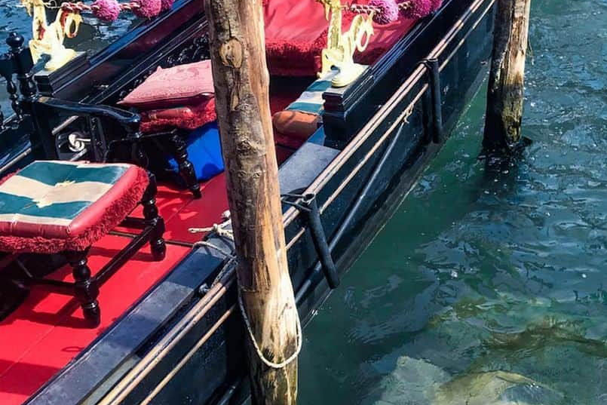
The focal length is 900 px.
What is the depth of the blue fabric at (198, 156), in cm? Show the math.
Endpoints: (202, 127), (201, 182)
Real size ≈ 19.8 cm
Apparent size = √((202 - 201)² + (182 - 127)²) = 55 px
Depth = focal length × real size / apparent size = 900 × 19.8 / 55 = 324.0 cm
